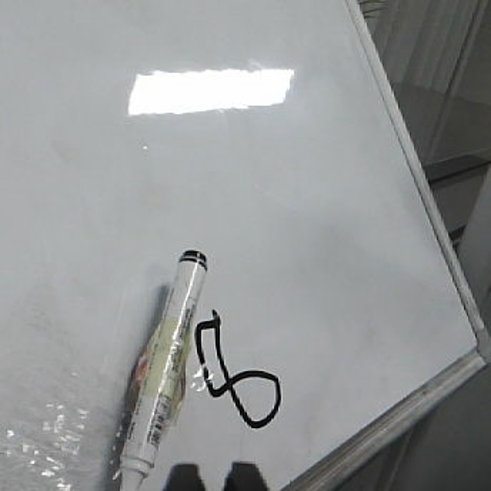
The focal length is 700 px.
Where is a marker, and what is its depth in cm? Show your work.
Pixel: (167, 350)
Endpoints: (141, 383), (177, 392)
Size in the image = sqrt((177 - 141)**2 + (392 - 383)**2) = 37 px
Physical size ~ 1.8 cm
Distance = focal length * physical size / size in the image = 700 * 1.8 / 37 = 34.1 cm
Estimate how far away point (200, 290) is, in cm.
36.9
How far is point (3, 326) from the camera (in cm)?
29.6
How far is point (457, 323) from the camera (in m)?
0.610
